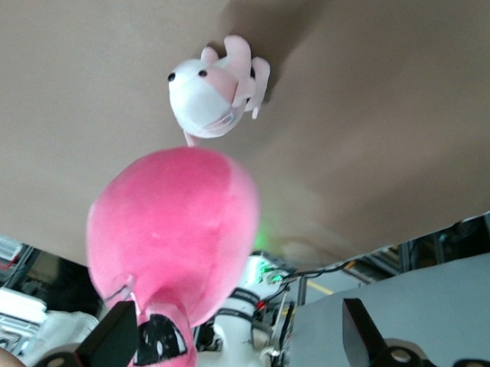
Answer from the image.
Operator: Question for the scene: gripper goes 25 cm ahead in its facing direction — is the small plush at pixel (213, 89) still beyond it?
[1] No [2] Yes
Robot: 2
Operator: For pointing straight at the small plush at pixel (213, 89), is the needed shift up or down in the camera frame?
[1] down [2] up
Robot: 2
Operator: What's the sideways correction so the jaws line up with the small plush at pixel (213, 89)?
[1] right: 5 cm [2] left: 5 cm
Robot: 2
